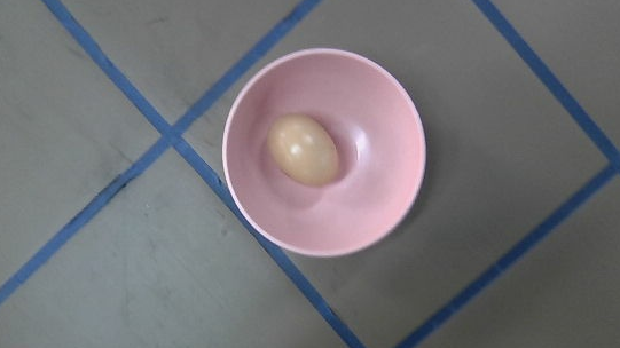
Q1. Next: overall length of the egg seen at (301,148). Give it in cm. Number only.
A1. 5.9

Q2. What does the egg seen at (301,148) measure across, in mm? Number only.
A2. 41

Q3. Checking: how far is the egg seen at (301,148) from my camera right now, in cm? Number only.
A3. 37.3

